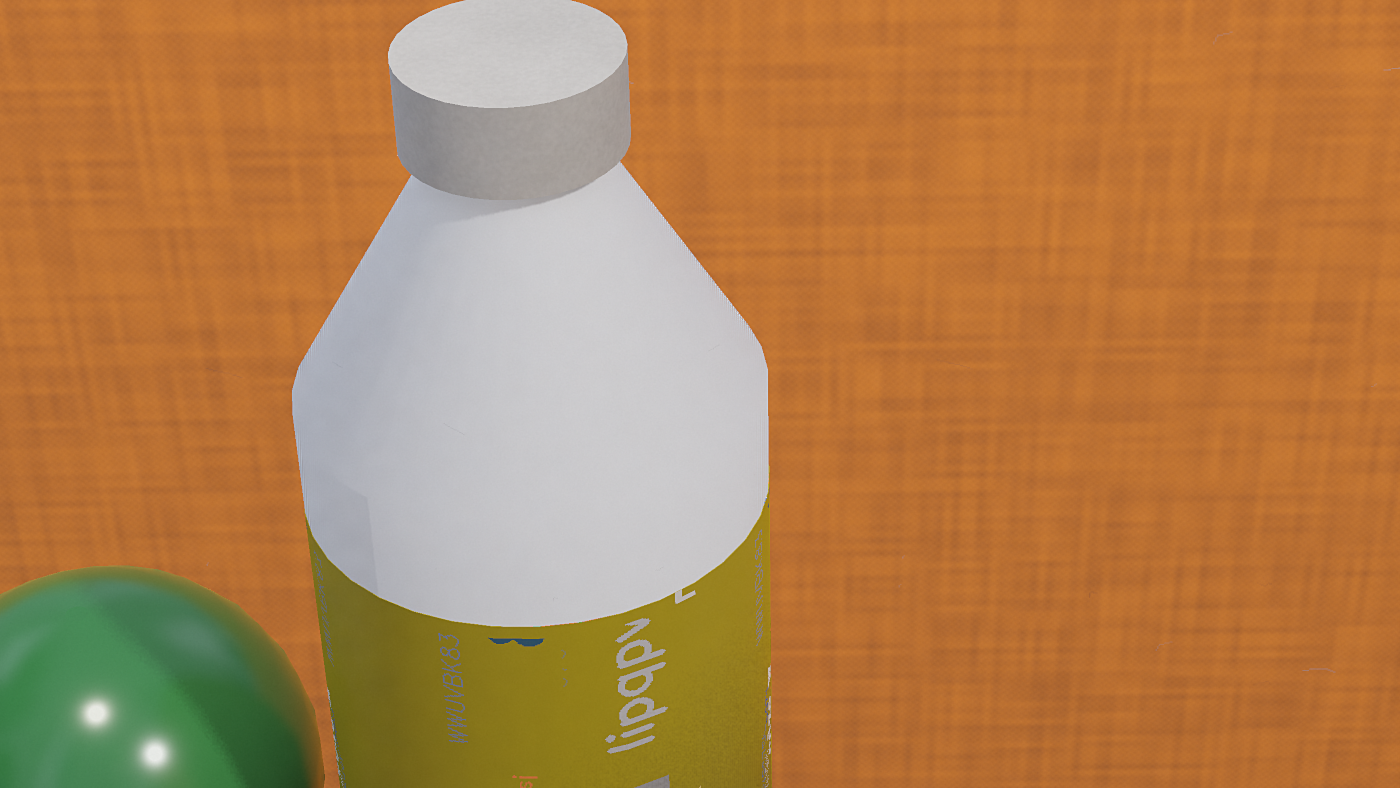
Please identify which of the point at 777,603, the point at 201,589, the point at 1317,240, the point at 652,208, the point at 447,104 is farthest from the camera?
the point at 777,603

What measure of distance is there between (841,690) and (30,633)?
440 millimetres

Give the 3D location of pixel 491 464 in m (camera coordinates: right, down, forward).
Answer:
(-0.026, 0.009, 0.352)

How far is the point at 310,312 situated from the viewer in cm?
75.3

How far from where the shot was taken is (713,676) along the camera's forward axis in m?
0.381

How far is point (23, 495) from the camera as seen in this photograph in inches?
31.08

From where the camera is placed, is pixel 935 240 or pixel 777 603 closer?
pixel 935 240

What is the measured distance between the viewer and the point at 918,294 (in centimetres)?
74.8

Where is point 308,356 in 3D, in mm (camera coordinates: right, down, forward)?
(-53, -5, 378)

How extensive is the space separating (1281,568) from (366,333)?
490 mm

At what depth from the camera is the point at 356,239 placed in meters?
0.739

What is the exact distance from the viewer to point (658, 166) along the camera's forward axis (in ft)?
2.380

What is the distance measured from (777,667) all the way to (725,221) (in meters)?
0.155

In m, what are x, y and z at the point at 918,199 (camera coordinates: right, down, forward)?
(0.057, -0.051, 0.730)

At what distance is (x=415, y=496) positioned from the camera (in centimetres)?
35.5

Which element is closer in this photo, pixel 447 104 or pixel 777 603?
pixel 447 104

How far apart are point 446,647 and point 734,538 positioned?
0.134 feet

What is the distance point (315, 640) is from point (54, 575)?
39.1cm

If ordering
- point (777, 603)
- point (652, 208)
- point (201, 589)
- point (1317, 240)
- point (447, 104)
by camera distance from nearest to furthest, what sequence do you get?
point (447, 104)
point (652, 208)
point (201, 589)
point (1317, 240)
point (777, 603)

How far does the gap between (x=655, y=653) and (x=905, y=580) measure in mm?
438

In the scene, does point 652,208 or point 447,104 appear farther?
point 652,208

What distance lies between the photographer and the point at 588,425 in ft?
1.158

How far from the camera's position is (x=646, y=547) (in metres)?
0.360
